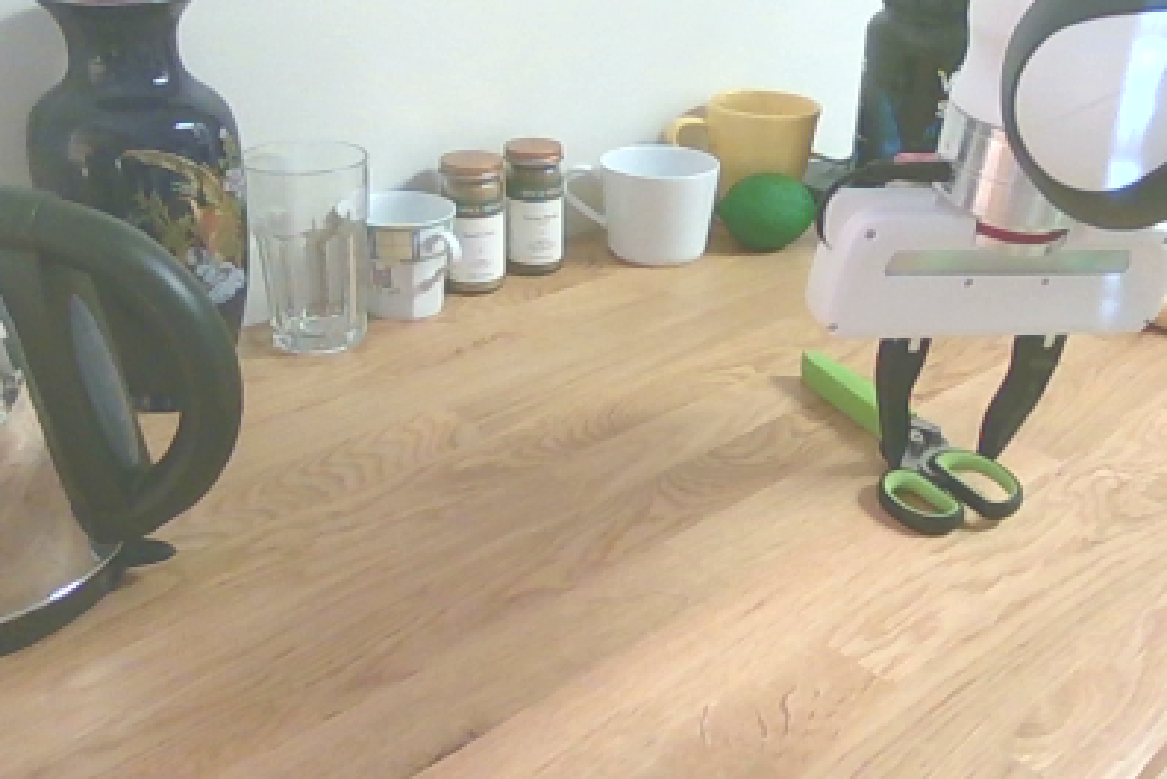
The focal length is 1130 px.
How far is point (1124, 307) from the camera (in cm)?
63.1
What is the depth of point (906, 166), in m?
0.58
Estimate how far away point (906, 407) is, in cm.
65.2
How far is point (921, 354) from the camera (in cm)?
63.3
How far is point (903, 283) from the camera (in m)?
0.60
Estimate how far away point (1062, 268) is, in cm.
61.1
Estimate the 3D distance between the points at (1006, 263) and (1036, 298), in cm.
3.0
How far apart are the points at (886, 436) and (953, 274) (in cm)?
11.2
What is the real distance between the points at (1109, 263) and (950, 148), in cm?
12.0
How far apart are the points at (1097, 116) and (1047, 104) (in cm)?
2.1
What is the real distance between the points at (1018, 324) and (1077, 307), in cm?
3.4
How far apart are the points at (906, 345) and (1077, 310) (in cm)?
9.6
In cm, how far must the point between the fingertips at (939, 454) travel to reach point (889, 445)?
4.4
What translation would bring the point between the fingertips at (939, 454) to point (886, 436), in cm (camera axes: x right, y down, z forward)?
-3.8, -1.3, -2.8
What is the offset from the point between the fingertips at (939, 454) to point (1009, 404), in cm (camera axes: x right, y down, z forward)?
3.7, -3.2, -2.0
